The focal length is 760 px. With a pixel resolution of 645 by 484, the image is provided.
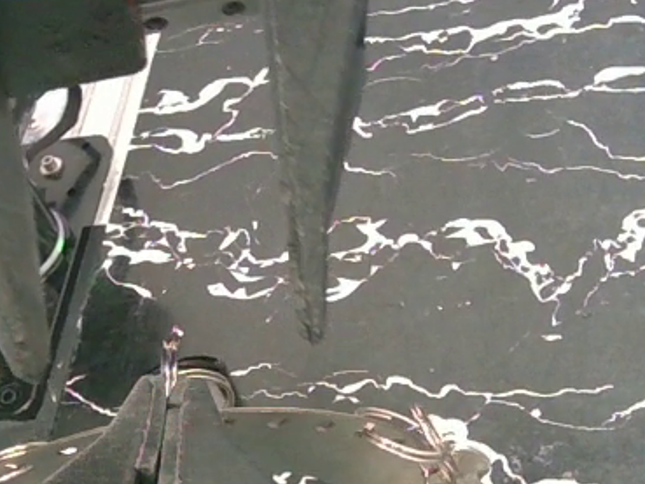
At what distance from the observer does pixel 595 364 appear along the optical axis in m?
0.332

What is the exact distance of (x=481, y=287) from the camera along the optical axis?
1.197 feet

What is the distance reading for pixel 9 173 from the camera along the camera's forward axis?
17.0 centimetres

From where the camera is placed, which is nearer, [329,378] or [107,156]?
[329,378]

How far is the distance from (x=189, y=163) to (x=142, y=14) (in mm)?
286

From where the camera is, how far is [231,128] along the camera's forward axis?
1.531ft

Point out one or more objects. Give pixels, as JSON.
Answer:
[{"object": "small silvery keyring", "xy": [172, 355]}]

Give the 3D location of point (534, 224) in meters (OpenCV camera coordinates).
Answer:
(0.099, -0.008, 0.382)

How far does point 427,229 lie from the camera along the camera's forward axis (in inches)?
15.42

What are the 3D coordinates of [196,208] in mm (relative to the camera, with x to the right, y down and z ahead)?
(-72, -19, 430)

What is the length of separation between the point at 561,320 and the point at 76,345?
0.237 m

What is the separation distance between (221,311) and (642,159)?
0.217 m

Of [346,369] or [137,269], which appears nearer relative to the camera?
[346,369]

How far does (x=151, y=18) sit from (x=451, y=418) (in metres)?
0.217

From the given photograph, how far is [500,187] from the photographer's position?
1.313 ft

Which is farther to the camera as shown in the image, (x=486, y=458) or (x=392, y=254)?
(x=392, y=254)

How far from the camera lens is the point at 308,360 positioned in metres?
0.355

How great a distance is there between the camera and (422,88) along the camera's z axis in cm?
45.6
